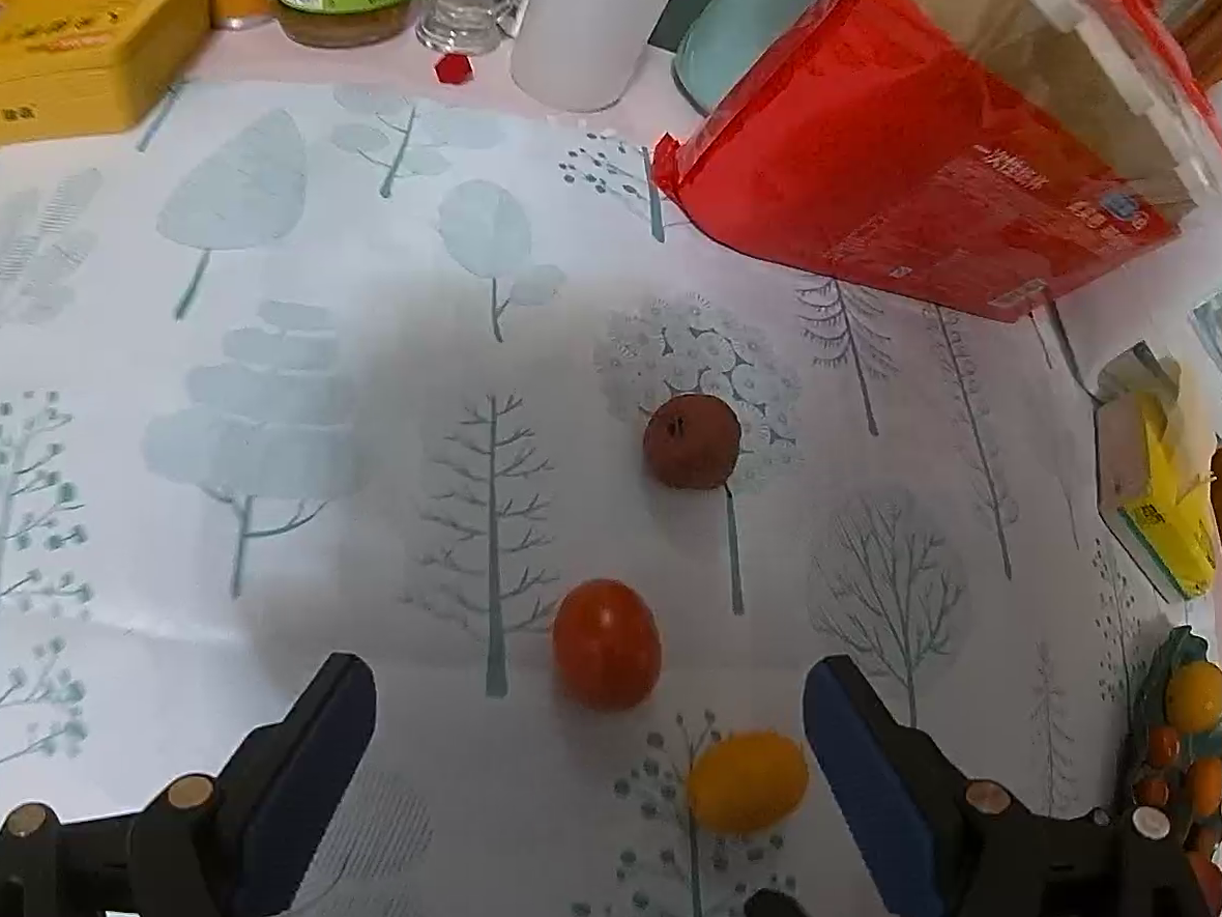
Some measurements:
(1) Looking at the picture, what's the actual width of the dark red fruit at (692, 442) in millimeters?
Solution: It measures about 32 mm.
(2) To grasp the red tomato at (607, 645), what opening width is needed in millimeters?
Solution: It's about 30 mm across.
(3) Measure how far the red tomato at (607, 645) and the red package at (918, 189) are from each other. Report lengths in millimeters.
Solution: It's about 215 mm.
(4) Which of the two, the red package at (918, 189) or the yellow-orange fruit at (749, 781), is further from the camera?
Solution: Farther: the red package
